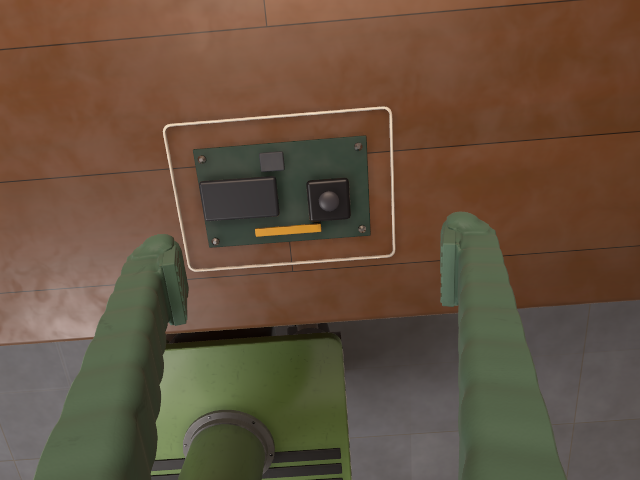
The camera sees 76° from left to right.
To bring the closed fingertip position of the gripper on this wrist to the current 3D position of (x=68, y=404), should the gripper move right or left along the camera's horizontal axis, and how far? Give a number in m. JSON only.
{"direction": "left", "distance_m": 0.058}

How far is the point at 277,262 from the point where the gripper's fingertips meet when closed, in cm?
28.8

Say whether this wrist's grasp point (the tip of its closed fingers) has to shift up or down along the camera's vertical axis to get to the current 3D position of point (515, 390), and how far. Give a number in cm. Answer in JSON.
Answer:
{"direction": "down", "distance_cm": 2.5}

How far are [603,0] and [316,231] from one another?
39.0 cm

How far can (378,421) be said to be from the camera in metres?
1.509

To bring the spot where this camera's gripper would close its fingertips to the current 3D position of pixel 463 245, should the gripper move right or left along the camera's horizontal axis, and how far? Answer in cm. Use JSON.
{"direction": "right", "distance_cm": 7.2}

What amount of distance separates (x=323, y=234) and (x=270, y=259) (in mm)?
74

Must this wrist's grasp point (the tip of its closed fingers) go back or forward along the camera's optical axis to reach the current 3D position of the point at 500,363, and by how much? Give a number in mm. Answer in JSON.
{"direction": "back", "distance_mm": 130}

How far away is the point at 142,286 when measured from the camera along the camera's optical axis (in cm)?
17.4

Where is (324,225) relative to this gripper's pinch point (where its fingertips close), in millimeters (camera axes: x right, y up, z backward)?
(10, 27, -266)

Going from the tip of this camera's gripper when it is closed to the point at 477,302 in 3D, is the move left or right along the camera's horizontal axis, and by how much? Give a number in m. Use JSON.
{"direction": "right", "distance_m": 0.057}

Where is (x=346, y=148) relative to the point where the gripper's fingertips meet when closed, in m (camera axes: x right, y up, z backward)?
(0.035, 0.114, -0.238)

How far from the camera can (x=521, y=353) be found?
0.107 m

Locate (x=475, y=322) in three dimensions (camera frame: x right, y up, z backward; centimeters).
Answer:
(4.7, -2.5, -12.4)

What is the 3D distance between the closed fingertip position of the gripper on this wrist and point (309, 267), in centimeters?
28.7

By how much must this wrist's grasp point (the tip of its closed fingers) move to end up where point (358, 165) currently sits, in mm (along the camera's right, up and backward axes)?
(49, 96, -244)

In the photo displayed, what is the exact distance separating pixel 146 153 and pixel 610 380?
5.530 feet

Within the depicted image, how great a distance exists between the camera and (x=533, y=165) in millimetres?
481

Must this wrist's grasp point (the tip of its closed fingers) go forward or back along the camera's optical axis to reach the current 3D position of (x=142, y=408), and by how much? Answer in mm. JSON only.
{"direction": "back", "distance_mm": 125}

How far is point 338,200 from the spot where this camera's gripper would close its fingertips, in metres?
0.250
